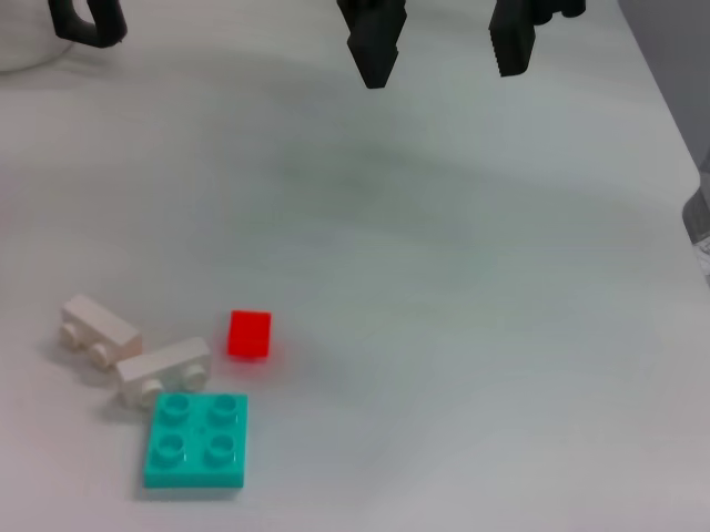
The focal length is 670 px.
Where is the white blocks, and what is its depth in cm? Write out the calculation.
Position in the image: (133, 349)
Opposite edges: (61, 312), (134, 355)
Size in the image = √((134 - 61)² + (355 - 312)²) = 85 px
Actual size ≈ 3.3 cm
Distance = focal length × actual size / size in the image = 670 × 3.3 / 85 = 26.0 cm
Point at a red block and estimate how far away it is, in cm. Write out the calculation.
Position in the image: (250, 334)
Opposite edges: (247, 361), (250, 310)
Size in the image = √((250 - 247)² + (361 - 310)²) = 51 px
Actual size ≈ 2.0 cm
Distance = focal length × actual size / size in the image = 670 × 2.0 / 51 = 26.3 cm
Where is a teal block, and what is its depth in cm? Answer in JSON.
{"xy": [195, 441], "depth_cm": 22.3}
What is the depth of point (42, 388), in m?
0.24
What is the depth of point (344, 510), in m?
0.22
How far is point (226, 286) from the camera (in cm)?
29.1
